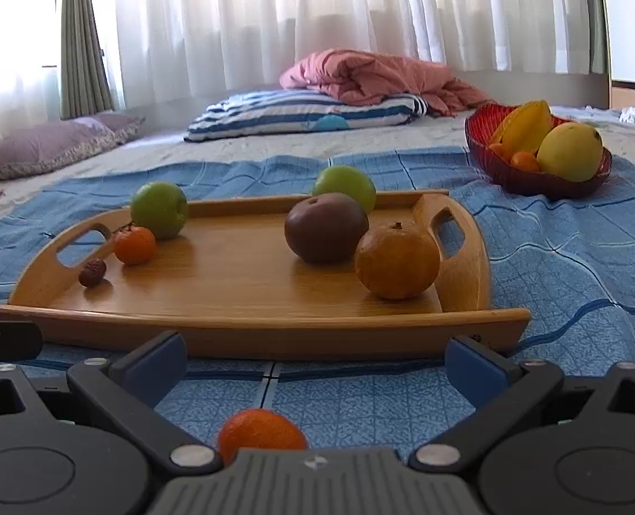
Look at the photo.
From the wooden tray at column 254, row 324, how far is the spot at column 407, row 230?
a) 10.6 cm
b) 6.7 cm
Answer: a
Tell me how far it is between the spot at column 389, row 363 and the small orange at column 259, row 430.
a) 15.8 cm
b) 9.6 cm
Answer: b
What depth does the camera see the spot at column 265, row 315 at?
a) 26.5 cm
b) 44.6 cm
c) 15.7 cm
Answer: a
